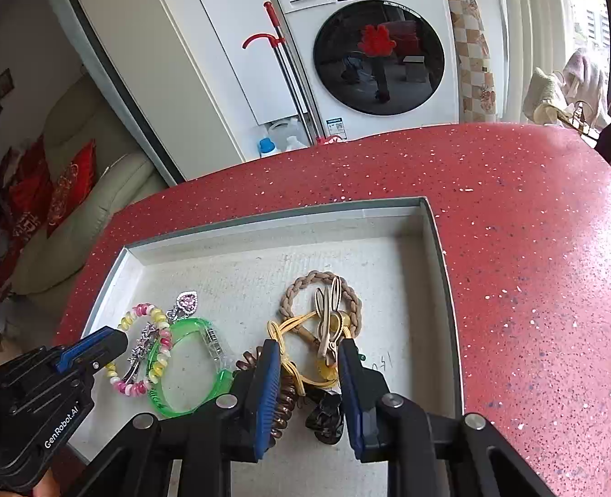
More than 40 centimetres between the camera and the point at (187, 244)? No.
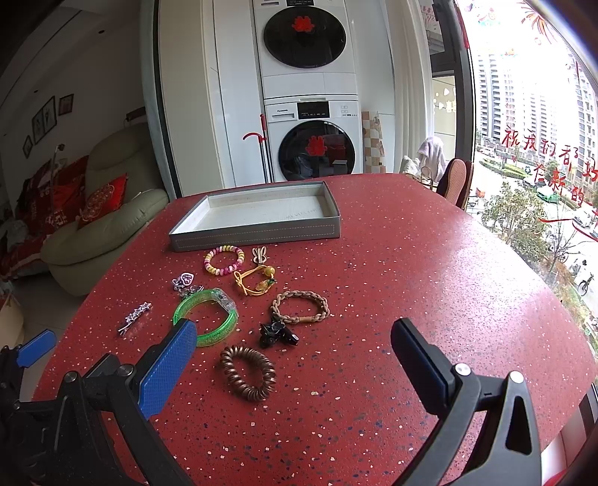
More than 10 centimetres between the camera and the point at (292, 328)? Yes.
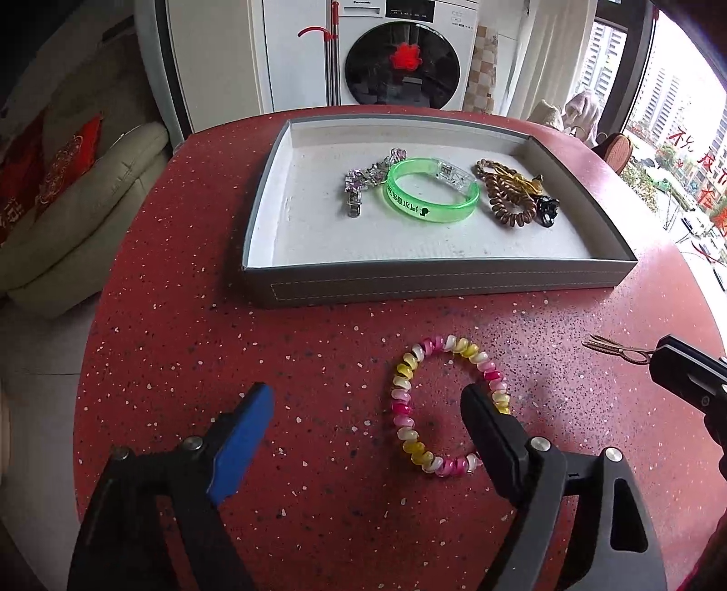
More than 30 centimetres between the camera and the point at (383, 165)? No.
